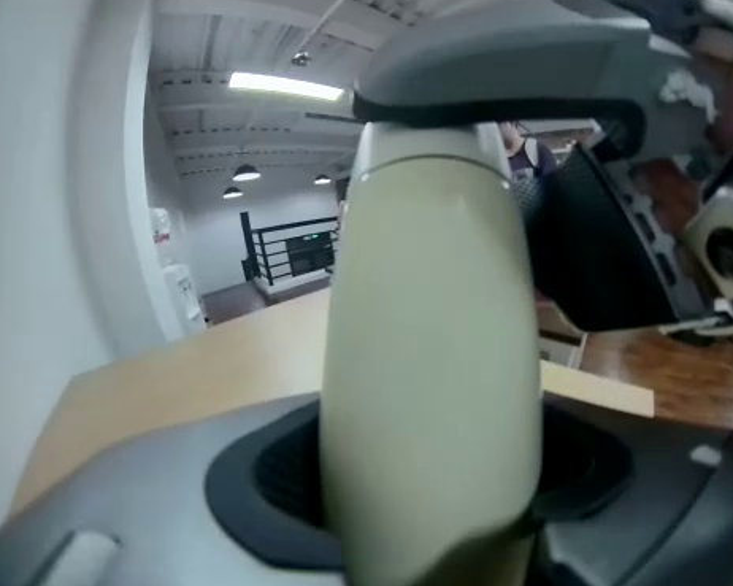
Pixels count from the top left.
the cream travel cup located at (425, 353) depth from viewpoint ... 0.06 metres
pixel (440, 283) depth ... 0.06 metres
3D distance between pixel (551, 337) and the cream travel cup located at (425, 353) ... 0.54 metres
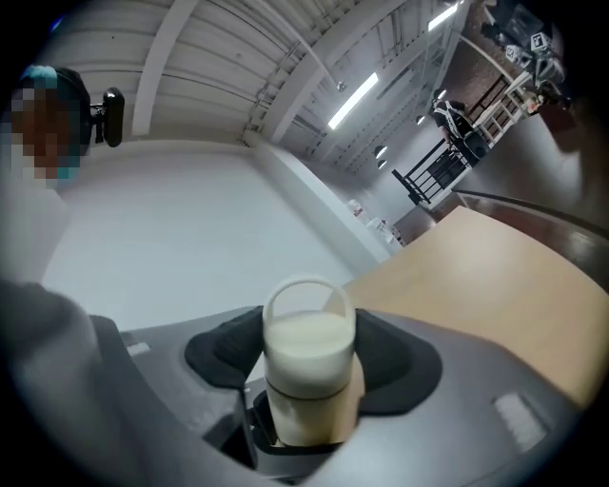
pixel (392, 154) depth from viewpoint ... 4.49 metres
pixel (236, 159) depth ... 1.42 metres
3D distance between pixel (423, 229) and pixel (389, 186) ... 3.05 metres
